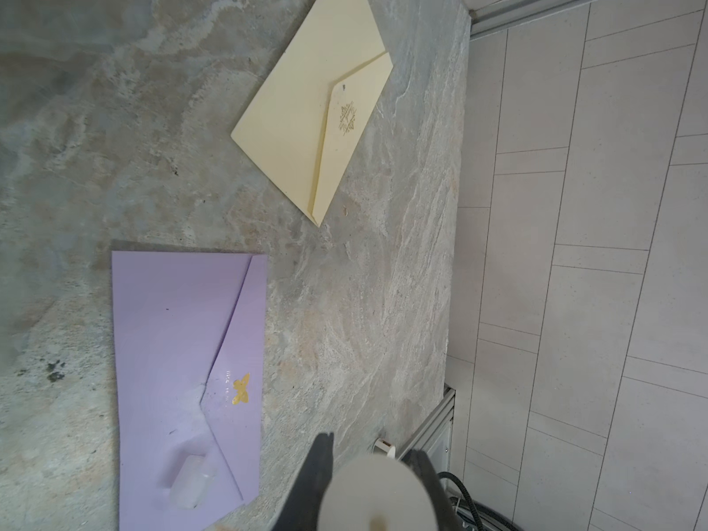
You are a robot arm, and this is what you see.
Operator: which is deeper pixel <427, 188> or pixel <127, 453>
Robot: Pixel <427, 188>.
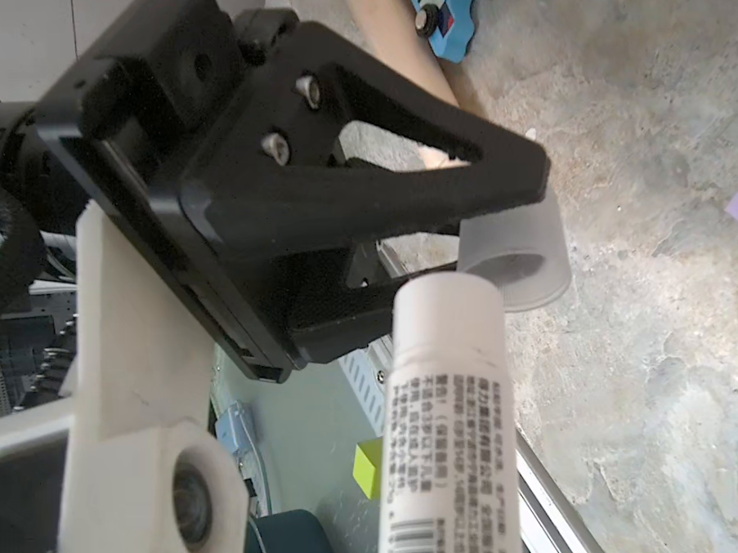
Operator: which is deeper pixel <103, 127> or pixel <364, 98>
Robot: Pixel <364, 98>.
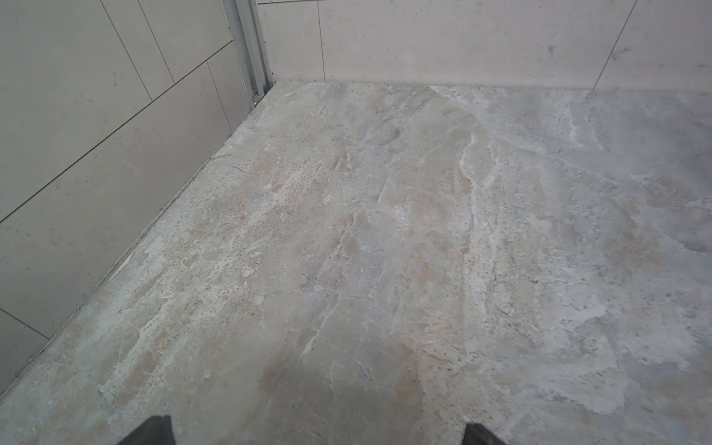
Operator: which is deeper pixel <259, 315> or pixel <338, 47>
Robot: Pixel <338, 47>.
